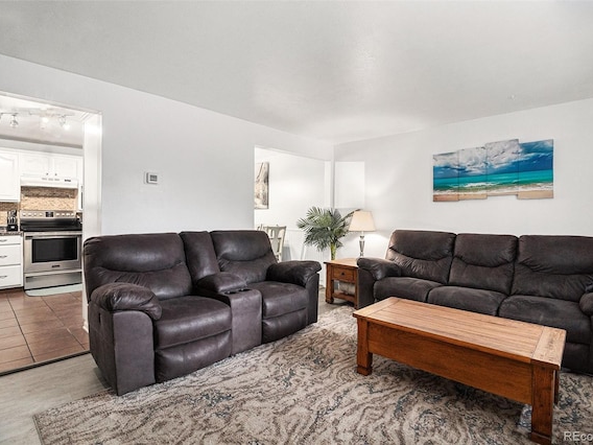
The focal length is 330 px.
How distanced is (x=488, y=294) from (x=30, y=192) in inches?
278

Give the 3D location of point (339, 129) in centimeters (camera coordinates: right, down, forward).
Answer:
(61, -132, 466)

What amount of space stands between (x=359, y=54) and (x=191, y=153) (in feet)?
7.05

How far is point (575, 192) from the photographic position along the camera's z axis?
11.3ft

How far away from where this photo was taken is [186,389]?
2.31 meters

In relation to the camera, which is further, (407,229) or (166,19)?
(407,229)

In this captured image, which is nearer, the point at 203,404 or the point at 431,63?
the point at 203,404

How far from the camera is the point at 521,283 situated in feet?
10.7

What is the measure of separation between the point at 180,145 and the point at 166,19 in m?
1.69

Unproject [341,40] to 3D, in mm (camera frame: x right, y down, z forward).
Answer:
(317, -1271, 2298)

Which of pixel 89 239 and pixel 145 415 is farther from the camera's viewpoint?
pixel 89 239

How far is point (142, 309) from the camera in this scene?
2247 mm

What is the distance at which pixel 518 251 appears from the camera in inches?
137

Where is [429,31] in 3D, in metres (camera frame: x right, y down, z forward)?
(0.88, -1.26, 2.17)

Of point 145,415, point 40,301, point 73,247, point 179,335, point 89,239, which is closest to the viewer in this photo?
point 145,415

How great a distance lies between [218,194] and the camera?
403cm

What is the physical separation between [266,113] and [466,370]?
3291 millimetres

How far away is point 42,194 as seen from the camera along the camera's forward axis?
19.2 ft

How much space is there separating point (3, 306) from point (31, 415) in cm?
321

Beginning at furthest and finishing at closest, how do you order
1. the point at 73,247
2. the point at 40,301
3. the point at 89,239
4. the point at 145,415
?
the point at 73,247, the point at 40,301, the point at 89,239, the point at 145,415

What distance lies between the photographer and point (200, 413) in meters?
2.03

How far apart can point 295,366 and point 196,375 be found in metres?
0.77

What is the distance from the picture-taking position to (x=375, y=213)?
16.7ft
